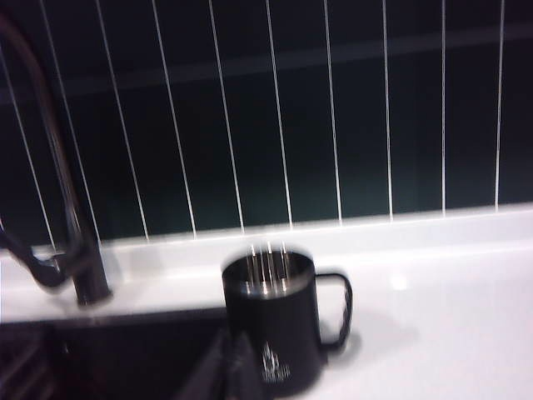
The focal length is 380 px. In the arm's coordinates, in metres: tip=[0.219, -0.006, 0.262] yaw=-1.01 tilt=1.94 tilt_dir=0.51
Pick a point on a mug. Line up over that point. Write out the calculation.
Mug: at (278, 328)
Spot straight below the gripper: below the image
Error right in the image: about -0.001 m
Error up in the image: about 0.207 m
Image right, in the arm's axes = (cos(yaw), sin(yaw)) = (cos(-1.01), sin(-1.01)) = (0.532, -0.847)
Image up, in the arm's axes = (-sin(yaw), cos(yaw)) = (0.847, 0.532)
Move = error right * image right + error up * image up = -0.001 * (0.532, -0.847) + 0.207 * (0.847, 0.532) = (0.175, 0.111) m
Target = tip + move = (0.219, -0.006) + (0.175, 0.111) = (0.394, 0.105) m
Distance to move = sqrt(0.175^2 + 0.111^2) = 0.207 m
Already lined up (within 0.02 m)? 0.207 >= 0.02, so no
